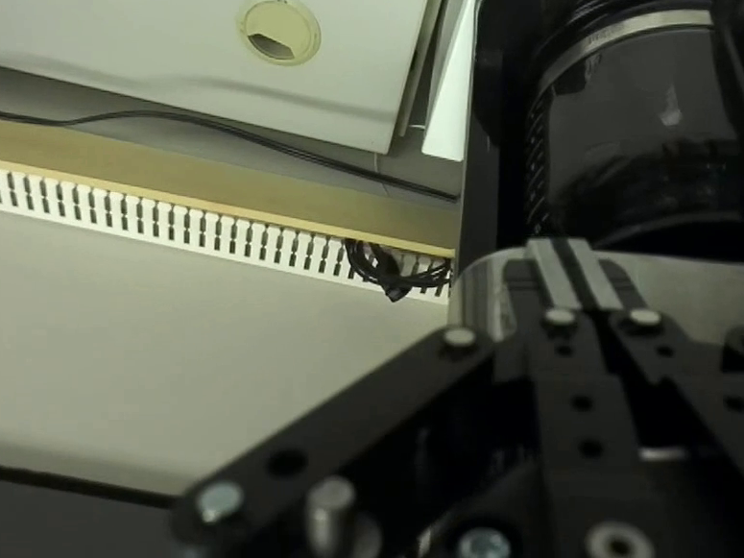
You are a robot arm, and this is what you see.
the round cream cover width (real) (cm) ... 7.0
camera depth of the round cream cover (cm) ... 61.7
